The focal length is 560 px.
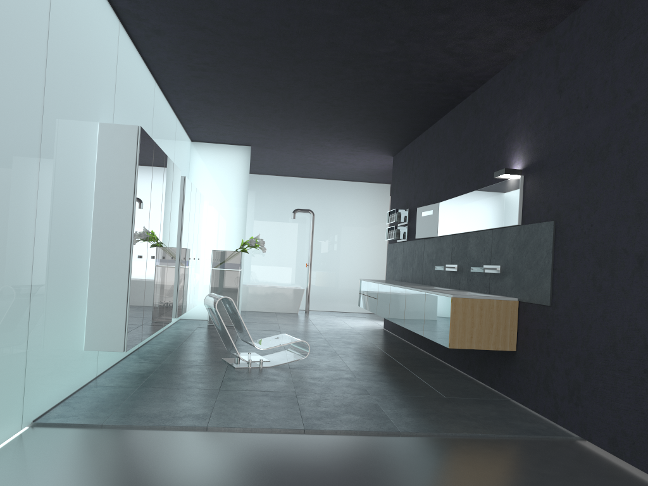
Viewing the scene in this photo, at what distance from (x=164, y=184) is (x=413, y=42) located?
3.39 meters

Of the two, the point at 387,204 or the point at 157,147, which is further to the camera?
the point at 387,204

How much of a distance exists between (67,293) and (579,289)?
442cm

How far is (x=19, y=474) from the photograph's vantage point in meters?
3.30

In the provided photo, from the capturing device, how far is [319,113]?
361 inches

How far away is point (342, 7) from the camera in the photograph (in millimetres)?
5377

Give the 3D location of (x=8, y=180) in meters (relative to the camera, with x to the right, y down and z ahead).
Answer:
(-2.04, -0.48, 3.63)

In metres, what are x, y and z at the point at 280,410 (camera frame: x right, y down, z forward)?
(-0.39, 1.38, 5.00)

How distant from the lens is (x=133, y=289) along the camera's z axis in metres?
5.59

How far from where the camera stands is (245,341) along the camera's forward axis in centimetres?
721

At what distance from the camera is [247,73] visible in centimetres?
740

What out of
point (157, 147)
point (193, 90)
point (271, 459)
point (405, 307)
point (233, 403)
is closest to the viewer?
point (271, 459)

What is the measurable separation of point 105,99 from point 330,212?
35.1 feet

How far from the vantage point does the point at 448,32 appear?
579cm

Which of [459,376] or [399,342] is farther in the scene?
[399,342]

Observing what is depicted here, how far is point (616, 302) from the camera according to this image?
432 centimetres

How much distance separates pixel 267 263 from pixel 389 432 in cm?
1159

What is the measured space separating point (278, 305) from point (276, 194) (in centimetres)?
329

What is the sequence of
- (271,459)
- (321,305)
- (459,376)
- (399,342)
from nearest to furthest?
(271,459) < (459,376) < (399,342) < (321,305)

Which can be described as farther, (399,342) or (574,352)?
(399,342)

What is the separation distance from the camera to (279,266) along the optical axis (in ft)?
52.2

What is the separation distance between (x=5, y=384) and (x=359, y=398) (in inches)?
125

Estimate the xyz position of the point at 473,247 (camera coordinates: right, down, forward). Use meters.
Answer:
(1.94, -0.11, 7.27)
